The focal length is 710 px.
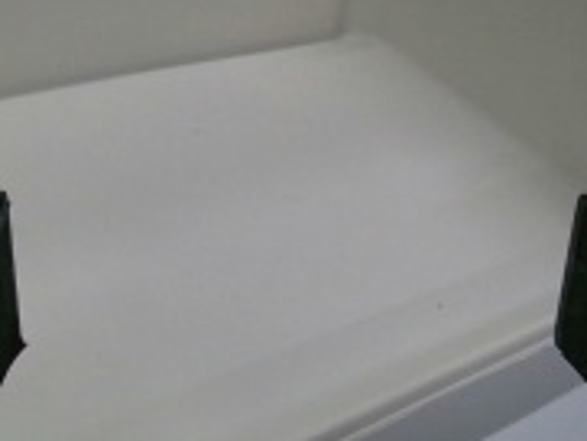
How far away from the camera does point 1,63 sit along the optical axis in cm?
26.5

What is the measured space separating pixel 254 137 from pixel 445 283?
9.5 cm

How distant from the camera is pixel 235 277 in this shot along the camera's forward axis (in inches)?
8.78

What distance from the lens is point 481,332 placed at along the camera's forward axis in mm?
223

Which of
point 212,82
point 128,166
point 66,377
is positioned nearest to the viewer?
point 66,377

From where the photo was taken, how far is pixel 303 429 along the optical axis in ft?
0.610

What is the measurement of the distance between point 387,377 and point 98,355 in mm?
82

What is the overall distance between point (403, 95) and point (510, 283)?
112 millimetres

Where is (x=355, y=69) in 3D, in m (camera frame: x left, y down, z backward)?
(-0.028, -0.070, -0.333)

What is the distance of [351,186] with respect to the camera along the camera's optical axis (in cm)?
26.7

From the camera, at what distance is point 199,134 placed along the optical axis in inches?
10.85

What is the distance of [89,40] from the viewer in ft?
0.923

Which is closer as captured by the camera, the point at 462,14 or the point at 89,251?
the point at 89,251

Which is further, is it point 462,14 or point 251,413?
point 462,14

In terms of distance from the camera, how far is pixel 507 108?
0.305 meters

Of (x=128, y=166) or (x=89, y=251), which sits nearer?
(x=89, y=251)

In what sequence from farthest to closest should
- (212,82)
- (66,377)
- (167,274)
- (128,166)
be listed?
1. (212,82)
2. (128,166)
3. (167,274)
4. (66,377)

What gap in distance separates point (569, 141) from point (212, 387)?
0.176m

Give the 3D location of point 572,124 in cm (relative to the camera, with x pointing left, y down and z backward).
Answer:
(-10.5, -3.7, -28.1)

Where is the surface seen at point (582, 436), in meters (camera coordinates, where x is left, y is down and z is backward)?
(-0.079, 0.060, -0.205)

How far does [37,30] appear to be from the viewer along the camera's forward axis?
0.874ft

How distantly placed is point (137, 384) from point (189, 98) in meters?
0.143

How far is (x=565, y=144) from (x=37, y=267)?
0.668 ft
